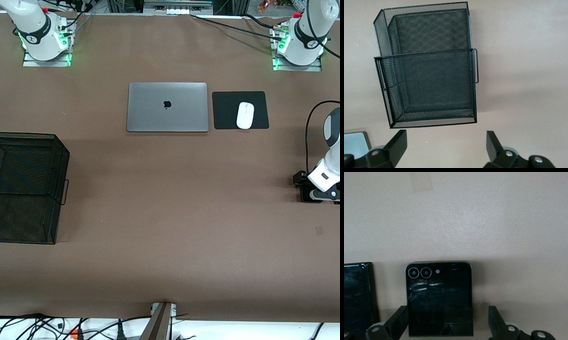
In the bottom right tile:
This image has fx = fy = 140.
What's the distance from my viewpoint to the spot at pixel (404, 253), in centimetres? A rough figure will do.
Roughly 16 centimetres from the viewpoint.
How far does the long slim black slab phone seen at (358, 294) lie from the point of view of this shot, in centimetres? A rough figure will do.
Looks like 15 centimetres.
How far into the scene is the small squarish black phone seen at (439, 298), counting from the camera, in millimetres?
Depth: 139 millimetres.
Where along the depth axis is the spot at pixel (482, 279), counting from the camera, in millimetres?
Its depth is about 157 millimetres.
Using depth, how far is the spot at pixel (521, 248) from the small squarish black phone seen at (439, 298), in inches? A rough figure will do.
roughly 4 inches
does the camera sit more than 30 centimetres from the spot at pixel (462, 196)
nope
